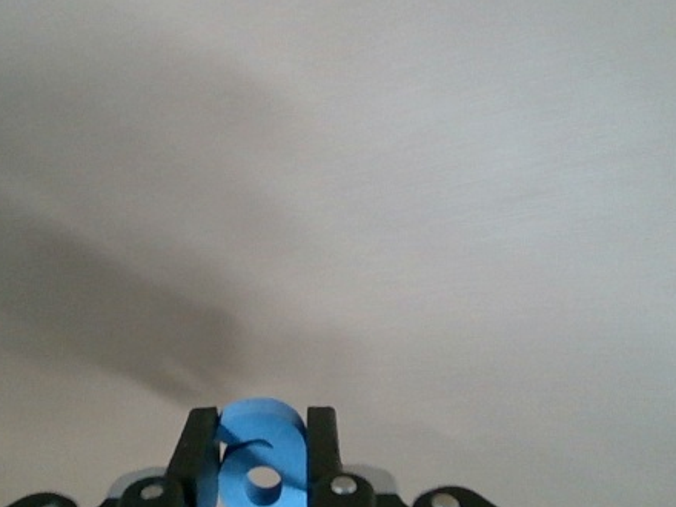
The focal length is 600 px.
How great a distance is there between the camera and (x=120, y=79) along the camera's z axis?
7.08 inches

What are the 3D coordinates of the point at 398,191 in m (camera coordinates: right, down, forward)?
(0.020, -0.021, 0.199)

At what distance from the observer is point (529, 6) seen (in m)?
0.190

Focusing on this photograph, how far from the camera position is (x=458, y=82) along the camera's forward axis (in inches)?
7.60

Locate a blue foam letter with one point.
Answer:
[263, 467]

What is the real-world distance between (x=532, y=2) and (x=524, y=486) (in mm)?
173

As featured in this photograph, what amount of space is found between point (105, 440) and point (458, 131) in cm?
16.2

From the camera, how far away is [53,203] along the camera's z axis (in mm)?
186

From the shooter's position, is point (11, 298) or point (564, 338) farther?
point (564, 338)

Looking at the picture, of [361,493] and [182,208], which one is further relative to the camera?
[182,208]

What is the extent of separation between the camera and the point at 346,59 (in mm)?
187

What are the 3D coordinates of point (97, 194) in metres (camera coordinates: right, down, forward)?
(-0.078, -0.019, 0.187)

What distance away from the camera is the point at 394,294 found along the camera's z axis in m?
0.207

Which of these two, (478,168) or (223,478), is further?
(478,168)

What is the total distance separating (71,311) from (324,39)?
12.2cm

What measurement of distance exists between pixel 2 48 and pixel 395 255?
142 mm

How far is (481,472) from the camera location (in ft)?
0.748

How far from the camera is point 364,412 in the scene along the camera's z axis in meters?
0.217
